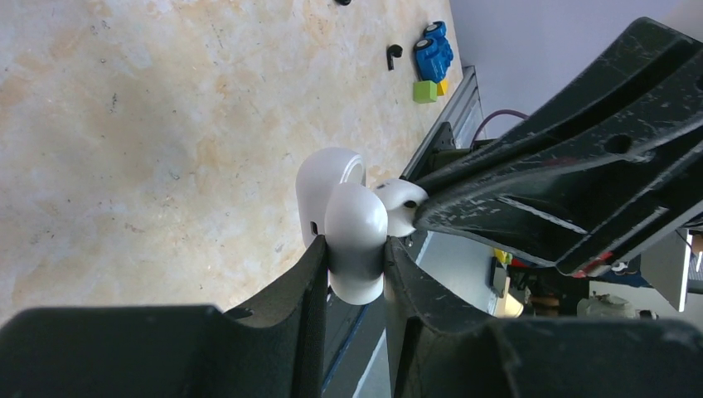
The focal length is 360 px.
the spot at pixel <169, 335> depth (millimeters)	32
range the spot at pixel <95, 153> to the spot at pixel <169, 335> (millimeters)	200
viewer distance to the spot at pixel <58, 255> (millimeters)	175
